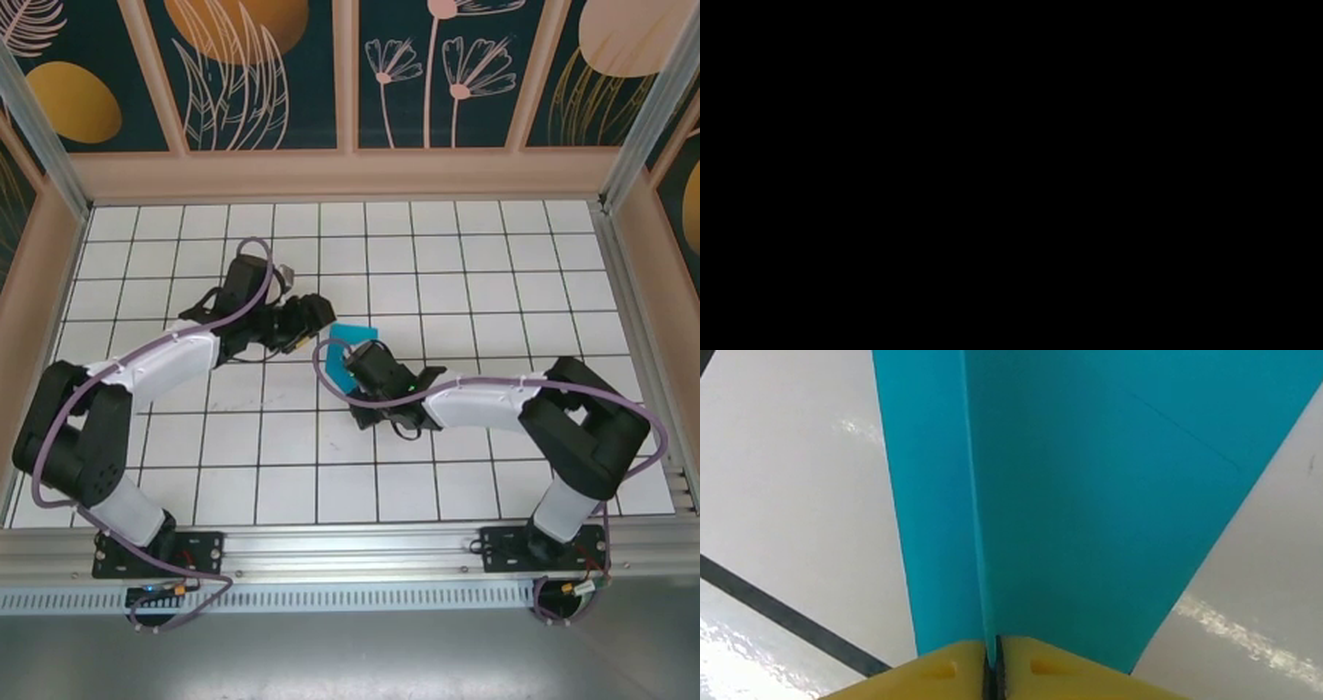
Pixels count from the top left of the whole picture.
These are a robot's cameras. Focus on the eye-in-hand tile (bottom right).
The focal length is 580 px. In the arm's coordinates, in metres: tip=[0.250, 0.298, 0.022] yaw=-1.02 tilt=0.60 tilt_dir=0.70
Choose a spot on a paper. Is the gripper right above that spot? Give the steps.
Paper: pixel (1101, 362)
Where the gripper would land: (1001, 653)
Offset right in the picture ≈ 0.020 m
Offset up in the picture ≈ 0.052 m
Picture right, in the arm's axes = (cos(yaw), sin(yaw)) = (cos(-1.02), sin(-1.02)) = (0.523, -0.852)
Picture up, in the arm's axes = (-sin(yaw), cos(yaw)) = (0.852, 0.523)
Move = offset right * picture right + offset up * picture up = 0.020 * (0.523, -0.852) + 0.052 * (0.852, 0.523) = (0.055, 0.010) m
New position = tip + move = (0.250, 0.298) + (0.055, 0.010) = (0.305, 0.308) m
Length of the move = sqrt(0.055^2 + 0.010^2) = 0.056 m
Lined up (within 0.02 m)? 0.056 >= 0.02, so no
